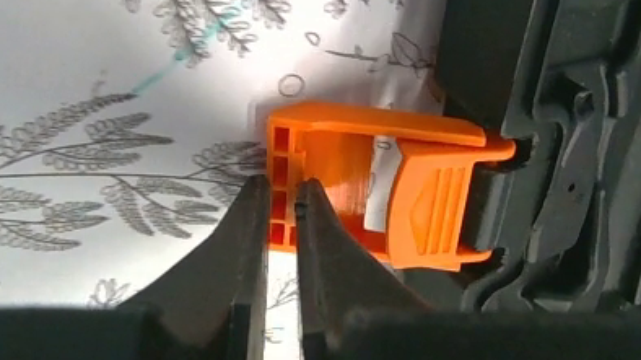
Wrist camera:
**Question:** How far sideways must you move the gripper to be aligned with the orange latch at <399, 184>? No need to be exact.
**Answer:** right 26 mm

